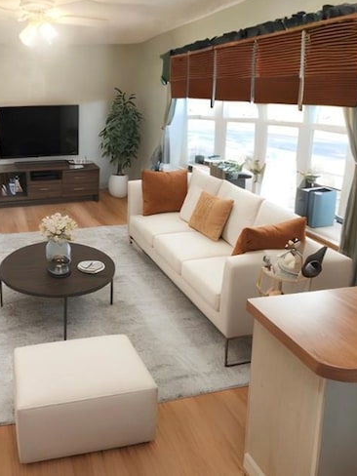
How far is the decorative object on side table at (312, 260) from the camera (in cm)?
246.5
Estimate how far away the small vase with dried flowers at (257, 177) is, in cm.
493.0
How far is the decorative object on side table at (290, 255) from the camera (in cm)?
269.3
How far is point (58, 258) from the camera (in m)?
3.695
